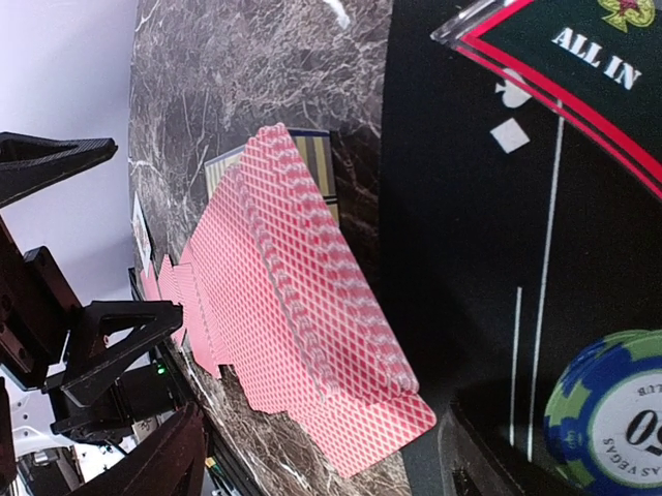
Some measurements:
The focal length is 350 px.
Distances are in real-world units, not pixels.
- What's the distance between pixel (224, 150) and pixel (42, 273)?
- 12.4 centimetres
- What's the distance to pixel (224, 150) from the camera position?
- 18.0 centimetres
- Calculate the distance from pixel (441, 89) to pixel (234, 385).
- 22.6 centimetres
